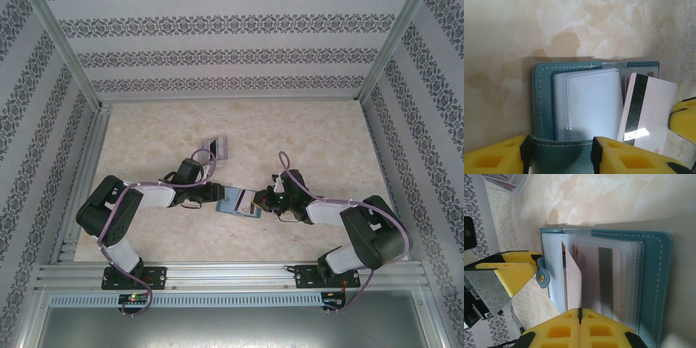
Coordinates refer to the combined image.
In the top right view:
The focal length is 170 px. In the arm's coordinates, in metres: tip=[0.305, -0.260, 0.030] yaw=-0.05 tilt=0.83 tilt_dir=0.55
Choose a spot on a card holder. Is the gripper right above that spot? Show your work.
Card holder: at (543, 106)
Going straight down, the gripper lands at: (561, 144)
Offset right in the image ~ -0.006 m
Offset up in the image ~ 0.020 m
Image right, in the arm's axes = (cos(yaw), sin(yaw)) = (cos(-0.05), sin(-0.05)) = (0.999, -0.050)
Image up, in the arm's axes = (-sin(yaw), cos(yaw)) = (0.050, 0.999)
Move = offset right * image right + offset up * image up = -0.006 * (0.999, -0.050) + 0.020 * (0.050, 0.999) = (-0.005, 0.020) m
Target = tip + move = (0.305, -0.260) + (-0.005, 0.020) = (0.300, -0.240) m
Distance to move = sqrt((-0.005)**2 + 0.020**2) = 0.021 m
Lined up (within 0.02 m)? 0.021 >= 0.02, so no
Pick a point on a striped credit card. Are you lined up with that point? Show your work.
Striped credit card: at (651, 106)
Going straight down, the gripper lands at: (561, 144)
Offset right in the image ~ 0.089 m
Offset up in the image ~ 0.012 m
Image right, in the arm's axes = (cos(yaw), sin(yaw)) = (cos(-0.05), sin(-0.05)) = (0.999, -0.050)
Image up, in the arm's axes = (-sin(yaw), cos(yaw)) = (0.050, 0.999)
Move = offset right * image right + offset up * image up = 0.089 * (0.999, -0.050) + 0.012 * (0.050, 0.999) = (0.090, 0.008) m
Target = tip + move = (0.305, -0.260) + (0.090, 0.008) = (0.395, -0.252) m
Distance to move = sqrt(0.090**2 + 0.008**2) = 0.090 m
Lined up (within 0.02 m)? 0.090 >= 0.02, so no
